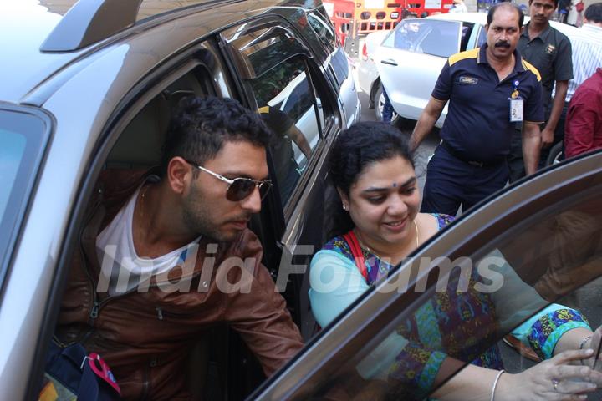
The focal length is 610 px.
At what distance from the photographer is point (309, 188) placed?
256 cm

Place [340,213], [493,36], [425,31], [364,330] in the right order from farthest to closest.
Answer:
[425,31] → [493,36] → [340,213] → [364,330]

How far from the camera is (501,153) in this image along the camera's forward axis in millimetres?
3344

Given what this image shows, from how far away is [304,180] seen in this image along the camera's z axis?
102 inches

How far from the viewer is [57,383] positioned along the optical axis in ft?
4.26

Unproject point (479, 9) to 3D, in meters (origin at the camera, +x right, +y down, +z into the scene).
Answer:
(4.27, -4.57, 14.56)

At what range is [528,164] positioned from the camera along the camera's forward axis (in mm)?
3551

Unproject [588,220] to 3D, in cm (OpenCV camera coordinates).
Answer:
(61, 4, 129)

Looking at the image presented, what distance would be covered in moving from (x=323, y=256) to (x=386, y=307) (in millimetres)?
668

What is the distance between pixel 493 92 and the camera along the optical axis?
3.27 meters

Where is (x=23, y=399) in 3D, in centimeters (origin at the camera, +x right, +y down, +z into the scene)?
(-46, 33, 100)

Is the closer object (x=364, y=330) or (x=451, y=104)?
(x=364, y=330)

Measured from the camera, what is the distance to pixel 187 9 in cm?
203

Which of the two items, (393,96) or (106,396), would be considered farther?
(393,96)

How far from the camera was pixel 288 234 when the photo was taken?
2.16m

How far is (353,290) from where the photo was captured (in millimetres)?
1580

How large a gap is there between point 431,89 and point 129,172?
4.95m

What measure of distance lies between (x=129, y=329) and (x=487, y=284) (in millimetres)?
935

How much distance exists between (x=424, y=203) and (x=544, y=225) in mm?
2435

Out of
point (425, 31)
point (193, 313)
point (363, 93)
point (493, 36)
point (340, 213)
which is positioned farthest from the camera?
point (363, 93)

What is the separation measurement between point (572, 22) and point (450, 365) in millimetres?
14814

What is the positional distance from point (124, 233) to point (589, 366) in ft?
4.01

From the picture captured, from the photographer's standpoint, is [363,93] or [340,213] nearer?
[340,213]
